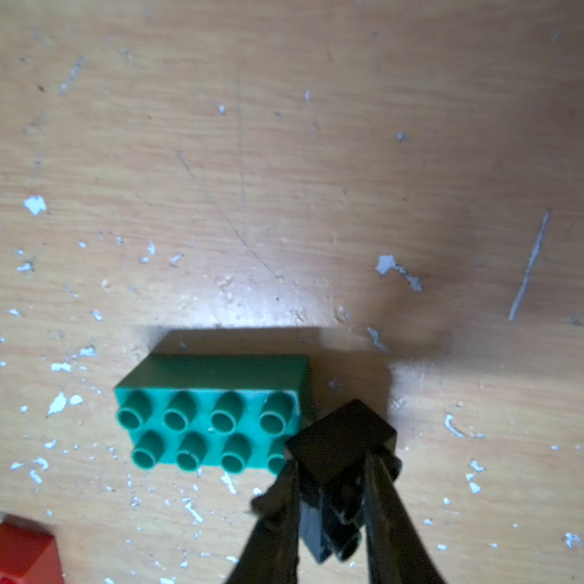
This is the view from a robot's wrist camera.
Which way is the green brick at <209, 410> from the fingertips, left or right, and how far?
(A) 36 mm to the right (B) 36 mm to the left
B

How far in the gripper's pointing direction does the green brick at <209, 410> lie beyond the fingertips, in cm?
1.1 cm

